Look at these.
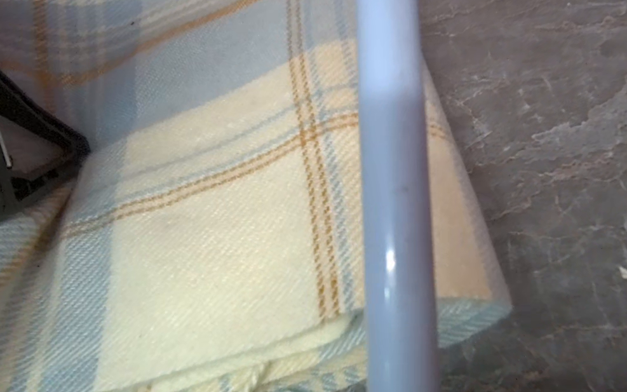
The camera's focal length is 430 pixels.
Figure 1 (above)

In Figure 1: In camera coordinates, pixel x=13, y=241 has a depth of 197 millimeters.
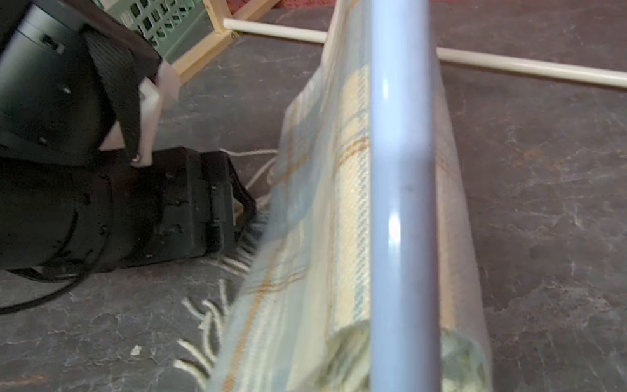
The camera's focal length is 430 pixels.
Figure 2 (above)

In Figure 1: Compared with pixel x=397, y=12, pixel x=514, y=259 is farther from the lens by 109 millimeters.
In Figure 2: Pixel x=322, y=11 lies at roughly 635 millimeters from the camera.
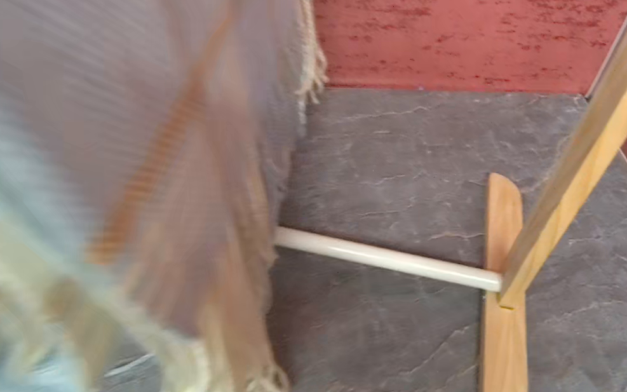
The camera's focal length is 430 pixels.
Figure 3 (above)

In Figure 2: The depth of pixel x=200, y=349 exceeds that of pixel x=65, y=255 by 78 millimeters.
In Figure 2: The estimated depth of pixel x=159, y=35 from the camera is 620 millimeters.
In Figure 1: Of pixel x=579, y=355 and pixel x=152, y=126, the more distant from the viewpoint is pixel x=152, y=126.
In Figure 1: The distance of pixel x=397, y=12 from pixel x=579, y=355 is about 148 millimeters.
